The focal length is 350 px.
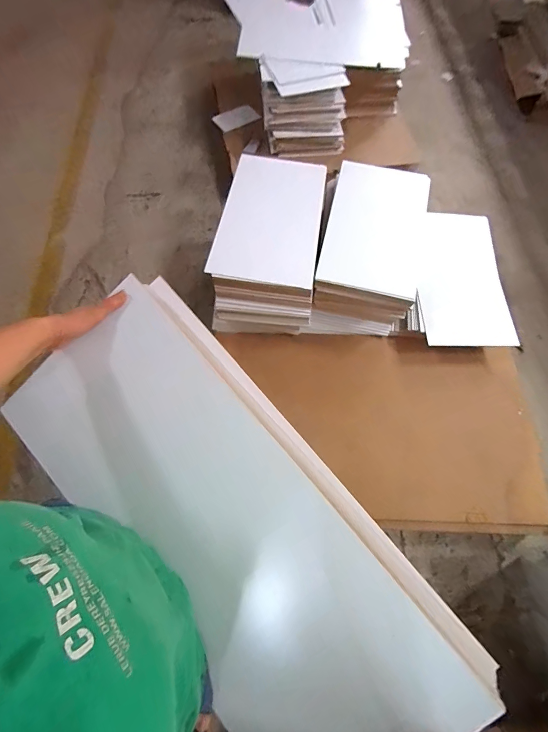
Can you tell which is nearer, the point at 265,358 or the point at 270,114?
the point at 265,358

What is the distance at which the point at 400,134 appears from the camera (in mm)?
1984

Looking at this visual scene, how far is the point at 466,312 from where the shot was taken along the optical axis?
1311mm

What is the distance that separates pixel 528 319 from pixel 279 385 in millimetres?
1271

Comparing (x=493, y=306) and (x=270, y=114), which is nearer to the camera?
(x=493, y=306)

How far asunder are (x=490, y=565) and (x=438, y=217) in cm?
130.3

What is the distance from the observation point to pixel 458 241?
1407 millimetres

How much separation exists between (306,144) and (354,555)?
76.21 inches

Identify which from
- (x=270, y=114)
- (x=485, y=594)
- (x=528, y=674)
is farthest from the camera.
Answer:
(x=270, y=114)

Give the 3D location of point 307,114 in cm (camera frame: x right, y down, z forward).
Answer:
(16.6, -123.1, 172.6)

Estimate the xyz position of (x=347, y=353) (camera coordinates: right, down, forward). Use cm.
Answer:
(29.6, -4.9, 141.1)

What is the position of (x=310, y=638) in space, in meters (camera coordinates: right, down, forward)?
(0.062, 0.455, 0.589)

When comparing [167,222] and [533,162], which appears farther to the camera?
[533,162]

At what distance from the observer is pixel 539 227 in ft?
6.219

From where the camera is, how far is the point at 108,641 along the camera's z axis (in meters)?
0.216

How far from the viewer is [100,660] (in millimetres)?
204

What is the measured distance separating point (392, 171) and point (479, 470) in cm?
117.1

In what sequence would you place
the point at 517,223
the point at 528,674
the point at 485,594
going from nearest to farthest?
the point at 528,674 → the point at 485,594 → the point at 517,223

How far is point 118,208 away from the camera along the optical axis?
1.857 meters

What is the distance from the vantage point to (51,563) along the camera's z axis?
0.712 ft

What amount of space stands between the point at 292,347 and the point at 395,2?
1.949 meters

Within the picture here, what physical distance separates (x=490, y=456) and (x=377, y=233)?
957mm

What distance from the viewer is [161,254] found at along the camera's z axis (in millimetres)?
1752
